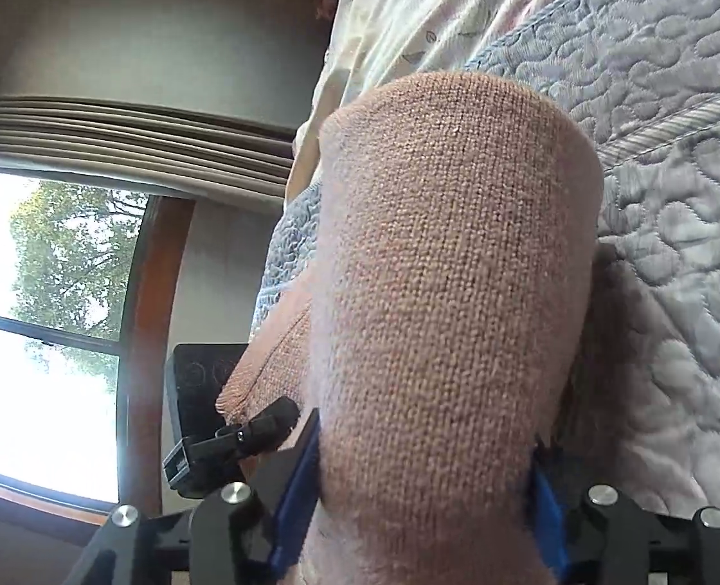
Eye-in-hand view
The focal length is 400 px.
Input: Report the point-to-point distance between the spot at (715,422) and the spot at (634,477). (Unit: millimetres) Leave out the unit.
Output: 40
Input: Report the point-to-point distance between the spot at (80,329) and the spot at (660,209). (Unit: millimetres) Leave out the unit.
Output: 1771
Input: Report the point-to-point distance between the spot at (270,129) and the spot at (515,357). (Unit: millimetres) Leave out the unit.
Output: 1445
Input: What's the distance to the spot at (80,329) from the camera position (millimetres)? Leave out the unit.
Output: 1328
